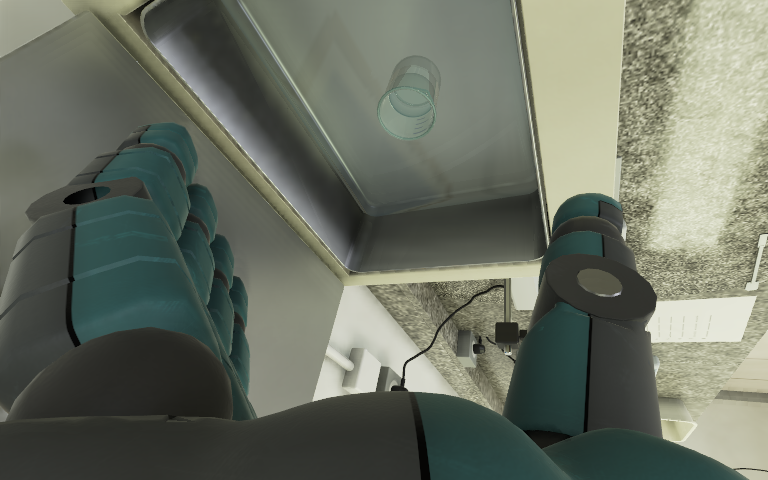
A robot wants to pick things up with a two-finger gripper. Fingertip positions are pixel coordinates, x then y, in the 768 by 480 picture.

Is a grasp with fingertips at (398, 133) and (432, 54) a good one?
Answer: Yes

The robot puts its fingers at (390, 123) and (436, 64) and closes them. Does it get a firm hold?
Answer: Yes

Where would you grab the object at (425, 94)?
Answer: [[373, 85], [449, 108]]

